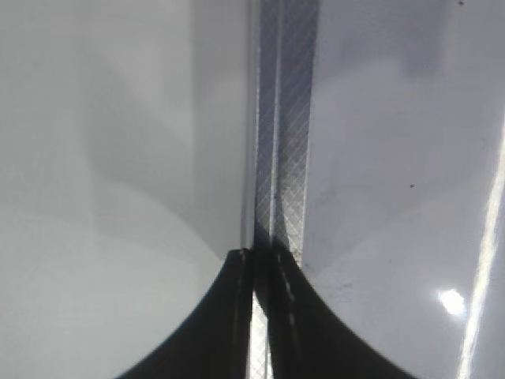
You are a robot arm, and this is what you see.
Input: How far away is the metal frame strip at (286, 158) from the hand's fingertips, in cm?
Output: 4.2 centimetres
